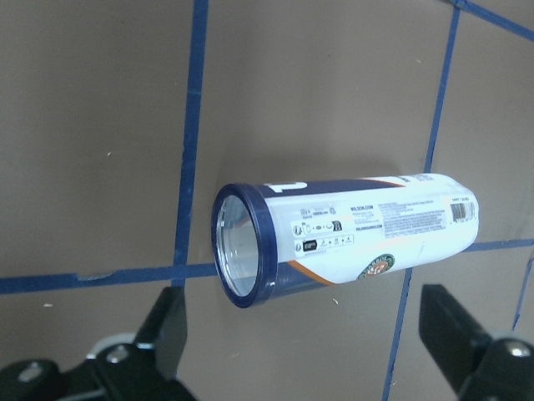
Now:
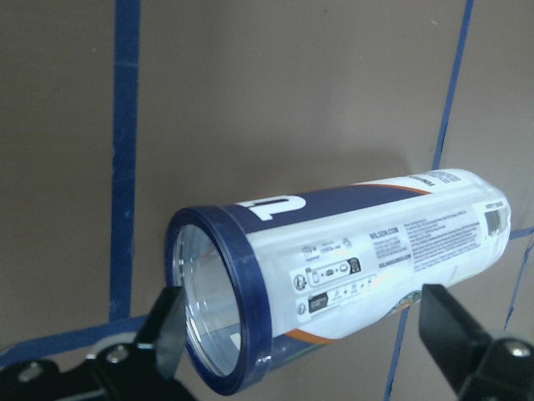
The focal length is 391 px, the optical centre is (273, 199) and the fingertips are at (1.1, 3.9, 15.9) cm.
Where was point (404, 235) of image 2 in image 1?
[377, 211]
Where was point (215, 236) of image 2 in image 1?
[245, 198]
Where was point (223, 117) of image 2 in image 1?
[254, 127]
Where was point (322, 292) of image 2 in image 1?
[312, 239]
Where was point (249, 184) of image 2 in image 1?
[273, 175]
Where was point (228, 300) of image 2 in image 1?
[251, 252]
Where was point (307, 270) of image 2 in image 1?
[303, 223]
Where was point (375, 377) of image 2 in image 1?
[377, 353]
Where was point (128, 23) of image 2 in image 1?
[196, 68]
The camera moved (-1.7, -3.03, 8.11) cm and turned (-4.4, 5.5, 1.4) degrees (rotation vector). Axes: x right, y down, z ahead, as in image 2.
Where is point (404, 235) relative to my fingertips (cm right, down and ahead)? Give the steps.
Match in image 1: (377, 211)
Lens distortion: small
Corrected for the turn = (377, 211) rotated by (4.4, -5.5, -1.4) degrees = (338, 179)
Parallax in x = 338 - 404 = -66 px
Pixels from centre = 338 - 273 = 65 px
Depth = (focal length * move right - pixels from centre * move ahead) / parallax = (391 * (-1.7) - 65 * 8.11) / (-66) = (-664.7 - 527.15) / (-66) = -1191.85 / (-66) = 18.1 cm
Right of the camera = (x - centre x) * depth / focal length = (404 - 273) * 18.1 / 391 = 6.1 cm
Down from the camera = (y - centre y) * depth / focal length = (235 - 199) * 18.1 / 391 = 1.7 cm
Offset = (right, down, depth) - fingertips = (6.1, 1.7, 18.1) - (1.1, 3.9, 15.9) = (5.0, -2.2, 2.2) cm
Between the fingers? no
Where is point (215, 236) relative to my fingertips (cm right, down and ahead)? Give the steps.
Match in image 1: (245, 198)
Lens distortion: small
Corrected for the turn = (245, 198) rotated by (4.4, -5.5, -1.4) degrees = (206, 169)
Parallax in y = 169 - 236 = -67 px
Pixels from centre = 169 - 199 = -30 px
Depth = (focal length * move down - pixels from centre * move ahead) / parallax = (391 * (-3.03) - (-30) * 8.11) / (-67) = (-1184.73 - (-243.3)) / (-67) = -941.43 / (-67) = 14.1 cm
Right of the camera = (x - centre x) * depth / focal length = (215 - 273) * 14.1 / 391 = -2.1 cm
Down from the camera = (y - centre y) * depth / focal length = (236 - 199) * 14.1 / 391 = 1.3 cm
Offset = (right, down, depth) - fingertips = (-2.1, 1.3, 14.1) - (1.1, 3.9, 15.9) = (-3.2, -2.6, -1.8) cm
Between the fingers? no
